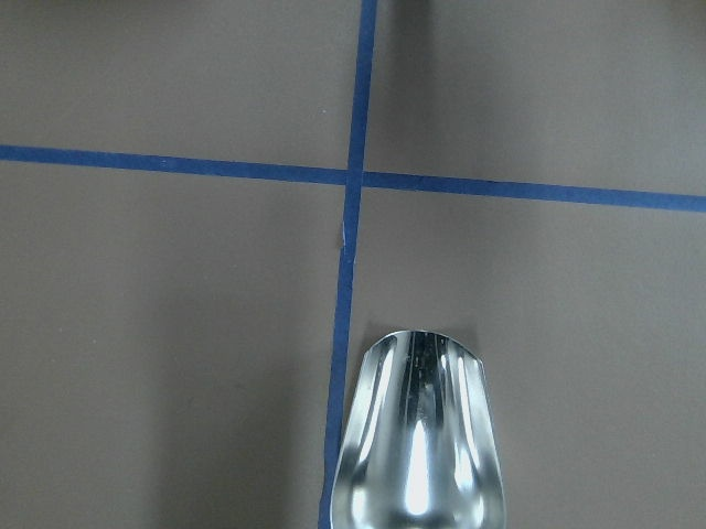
- What's the distance to the surface at <143, 421> from the camera position, in centimeters? Say it as you would aloud.
- Thirty-three centimetres
- Where in the image can you see the metal scoop?
- <424, 442>
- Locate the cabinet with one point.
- Not in frame
